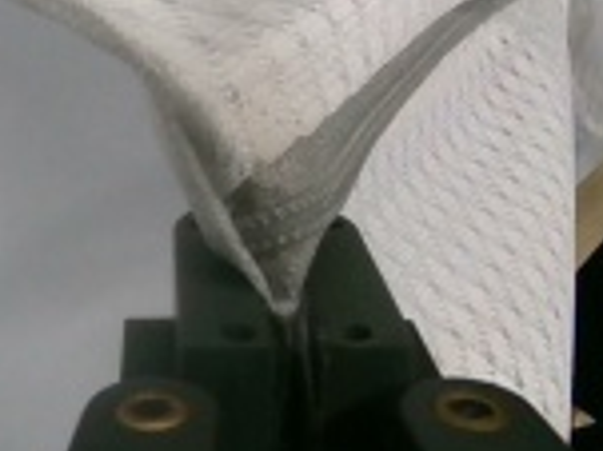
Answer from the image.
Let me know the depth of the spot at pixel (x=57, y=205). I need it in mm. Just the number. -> 205
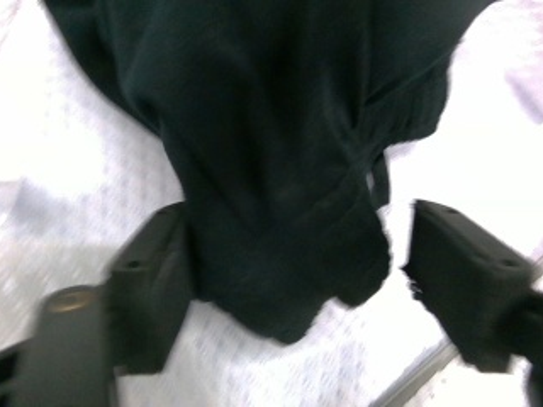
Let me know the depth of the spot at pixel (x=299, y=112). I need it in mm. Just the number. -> 75
